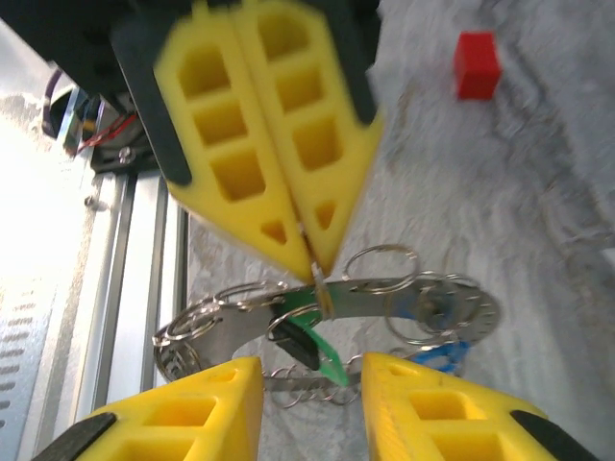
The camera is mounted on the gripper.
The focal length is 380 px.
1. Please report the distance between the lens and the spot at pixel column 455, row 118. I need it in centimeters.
32.8
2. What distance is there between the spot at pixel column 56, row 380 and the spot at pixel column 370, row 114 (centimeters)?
26.2
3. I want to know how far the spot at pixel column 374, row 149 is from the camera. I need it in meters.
0.086
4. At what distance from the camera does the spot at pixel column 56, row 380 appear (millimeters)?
237
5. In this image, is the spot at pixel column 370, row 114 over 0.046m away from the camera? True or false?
True.
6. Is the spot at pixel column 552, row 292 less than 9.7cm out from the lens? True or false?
False.
